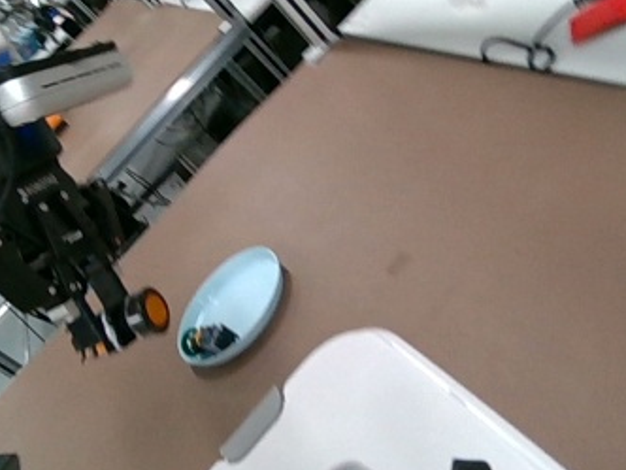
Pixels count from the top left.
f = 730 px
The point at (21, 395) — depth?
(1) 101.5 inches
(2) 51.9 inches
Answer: 2
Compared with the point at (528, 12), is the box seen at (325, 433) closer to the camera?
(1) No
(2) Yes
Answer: 2
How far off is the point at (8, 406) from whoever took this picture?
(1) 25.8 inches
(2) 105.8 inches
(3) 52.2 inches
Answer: 3
